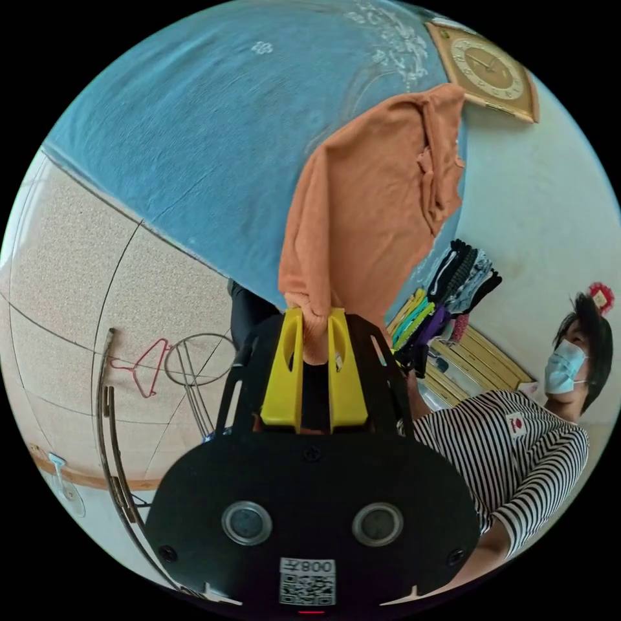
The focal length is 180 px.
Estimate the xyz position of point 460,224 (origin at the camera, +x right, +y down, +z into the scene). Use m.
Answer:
(1.327, -0.831, 1.183)

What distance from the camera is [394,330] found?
1243mm

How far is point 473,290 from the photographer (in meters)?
1.105

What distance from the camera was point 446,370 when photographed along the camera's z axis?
90.96 inches

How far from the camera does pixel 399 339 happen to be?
122.3 centimetres

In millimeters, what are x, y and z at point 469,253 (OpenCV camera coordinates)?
(1372, -559, 1178)

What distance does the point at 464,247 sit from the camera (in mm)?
1224

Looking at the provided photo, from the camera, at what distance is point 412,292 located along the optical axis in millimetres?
1236

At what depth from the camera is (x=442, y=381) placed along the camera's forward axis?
7.550ft

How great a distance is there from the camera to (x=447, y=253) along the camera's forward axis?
1317 mm

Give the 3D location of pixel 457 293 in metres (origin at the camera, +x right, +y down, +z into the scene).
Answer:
(1.168, -0.191, 1.200)

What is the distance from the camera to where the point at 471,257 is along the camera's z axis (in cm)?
116.4
